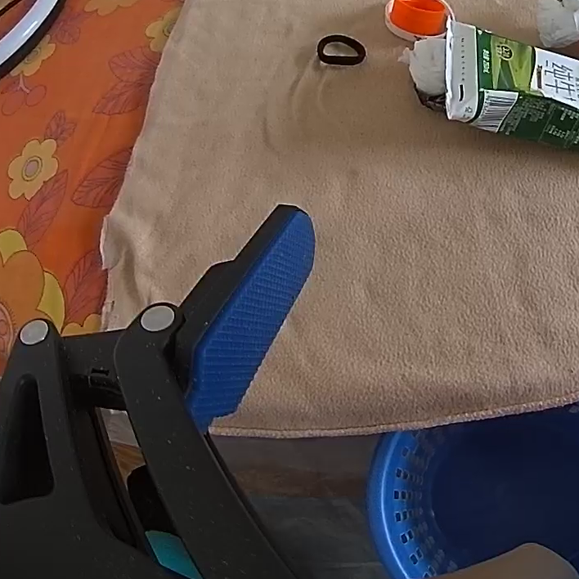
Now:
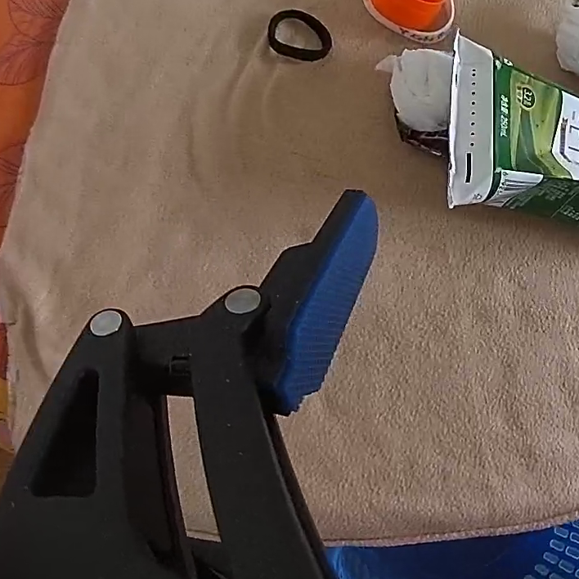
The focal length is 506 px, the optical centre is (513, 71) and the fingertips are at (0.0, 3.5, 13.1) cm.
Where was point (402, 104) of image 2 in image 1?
[418, 77]
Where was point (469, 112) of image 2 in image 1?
[459, 62]
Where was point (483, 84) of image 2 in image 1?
[469, 45]
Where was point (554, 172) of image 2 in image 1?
[529, 93]
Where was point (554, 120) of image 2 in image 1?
[530, 66]
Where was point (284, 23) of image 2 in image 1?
[328, 45]
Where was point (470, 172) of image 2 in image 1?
[462, 95]
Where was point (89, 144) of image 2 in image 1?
[186, 138]
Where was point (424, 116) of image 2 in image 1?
[434, 80]
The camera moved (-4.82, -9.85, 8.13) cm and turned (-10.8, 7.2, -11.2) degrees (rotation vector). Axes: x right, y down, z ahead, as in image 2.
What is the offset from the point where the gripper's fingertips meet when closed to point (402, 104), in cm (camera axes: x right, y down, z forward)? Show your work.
Match in image 1: (418, 77)
Lens distortion: small
Corrected for the turn = (418, 77) rotated by (10.8, -7.2, 11.2) degrees = (358, -46)
Parallax in y = -46 - 104 = -150 px
Pixels from centre = -46 - 71 = -117 px
Depth = (focal length * move down - pixels from centre * move ahead) / parallax = (506 * (-9.85) - (-117) * 8.13) / (-150) = (-4984.1 - (-951.21)) / (-150) = -4032.89 / (-150) = 26.9 cm
Right of the camera = (x - centre x) * depth / focal length = (402 - 513) * 26.9 / 506 = -5.9 cm
Down from the camera = (y - centre y) * depth / focal length = (104 - 71) * 26.9 / 506 = 1.8 cm
From the fingertips = (right, down, depth) - fingertips = (-5.9, 1.8, 26.9) - (0.0, 3.5, 13.1) = (-5.9, -1.7, 13.8) cm
Between the fingers? no
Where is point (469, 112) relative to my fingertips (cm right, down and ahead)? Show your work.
Match in image 1: (459, 62)
Lens distortion: small
Corrected for the turn = (459, 62) rotated by (10.8, -7.2, 11.2) degrees = (404, -53)
Parallax in y = -53 - 112 = -165 px
Pixels from centre = -53 - 71 = -124 px
Depth = (focal length * move down - pixels from centre * move ahead) / parallax = (506 * (-9.85) - (-124) * 8.13) / (-165) = (-4984.1 - (-1008.12)) / (-165) = -3975.98 / (-165) = 24.1 cm
Right of the camera = (x - centre x) * depth / focal length = (469 - 513) * 24.1 / 506 = -2.1 cm
Down from the camera = (y - centre y) * depth / focal length = (112 - 71) * 24.1 / 506 = 2.0 cm
From the fingertips = (right, down, depth) - fingertips = (-2.1, 2.0, 24.1) - (0.0, 3.5, 13.1) = (-2.1, -1.5, 11.0) cm
Between the fingers? no
